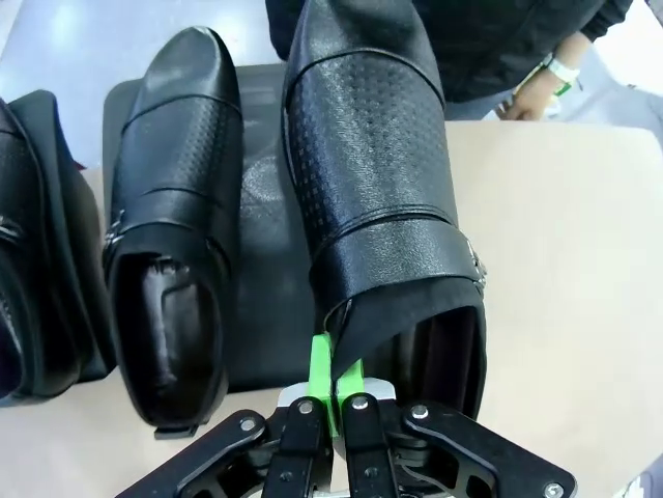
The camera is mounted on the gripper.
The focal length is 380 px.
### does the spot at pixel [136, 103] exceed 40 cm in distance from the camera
Nope

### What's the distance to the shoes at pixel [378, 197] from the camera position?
Roughly 12.5 cm

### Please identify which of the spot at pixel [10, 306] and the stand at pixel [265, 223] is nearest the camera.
The spot at pixel [10, 306]

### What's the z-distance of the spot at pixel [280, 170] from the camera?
Roughly 27.4 cm

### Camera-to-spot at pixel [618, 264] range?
Roughly 44.4 cm

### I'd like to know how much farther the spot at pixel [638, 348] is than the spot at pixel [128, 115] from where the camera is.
Roughly 19.7 cm

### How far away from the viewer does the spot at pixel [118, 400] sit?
Roughly 30.8 cm

